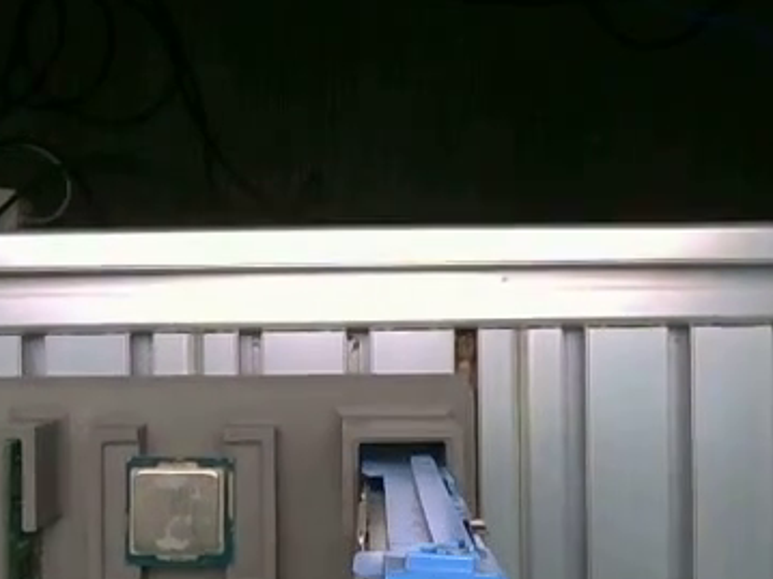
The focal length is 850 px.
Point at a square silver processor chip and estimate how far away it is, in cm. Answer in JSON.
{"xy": [177, 496], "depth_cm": 29.3}
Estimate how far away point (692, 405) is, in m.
0.32
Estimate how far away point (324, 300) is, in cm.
31.5
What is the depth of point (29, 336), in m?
0.31
